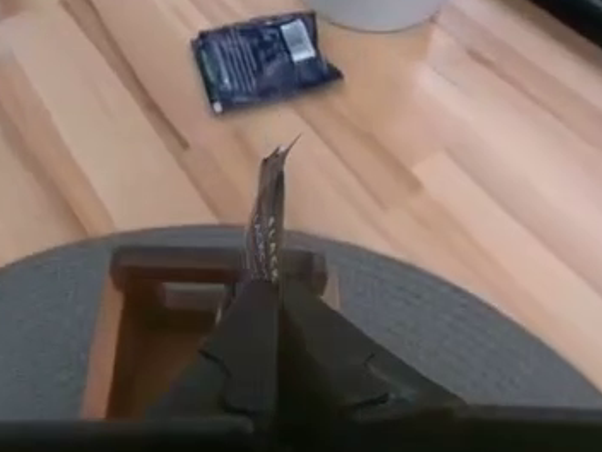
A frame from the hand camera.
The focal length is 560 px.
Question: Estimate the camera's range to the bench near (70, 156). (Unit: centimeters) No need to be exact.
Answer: Close to 27 centimeters.

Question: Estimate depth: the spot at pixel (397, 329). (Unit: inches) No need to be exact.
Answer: Roughly 9 inches from the viewpoint.

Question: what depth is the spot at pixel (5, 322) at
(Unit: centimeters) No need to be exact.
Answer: That's 22 centimeters.

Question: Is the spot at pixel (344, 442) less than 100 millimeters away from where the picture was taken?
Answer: Yes.

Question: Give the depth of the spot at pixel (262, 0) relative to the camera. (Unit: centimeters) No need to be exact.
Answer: 35 centimeters, roughly.

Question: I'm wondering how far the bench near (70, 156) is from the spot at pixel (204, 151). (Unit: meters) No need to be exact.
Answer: It's about 0.07 meters.

